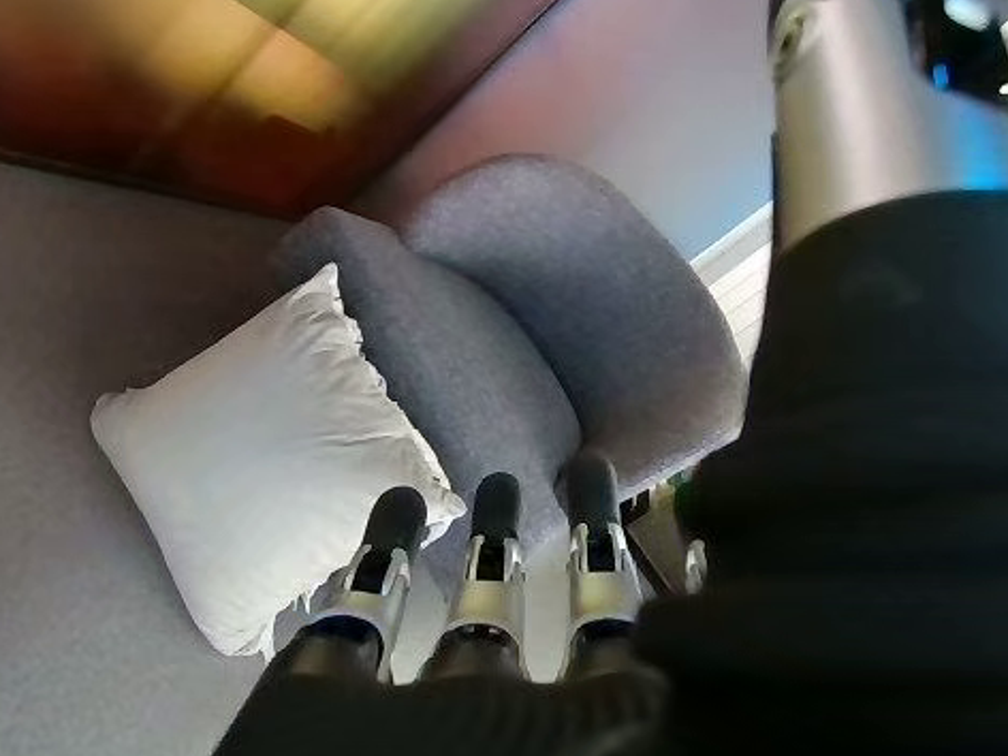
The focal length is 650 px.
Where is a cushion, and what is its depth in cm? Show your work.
Pixel: (265, 453)
Edge pixels: (157, 538), (398, 406)
Apparent size = √((398 − 157)² + (538 − 406)²) = 275 px
Real size ≈ 34.9 cm
Depth = focal length × real size ÷ apparent size = 650 × 34.9 ÷ 275 = 82.5 cm
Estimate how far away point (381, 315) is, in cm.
99.3
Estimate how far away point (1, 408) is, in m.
0.848
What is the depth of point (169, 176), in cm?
140.2
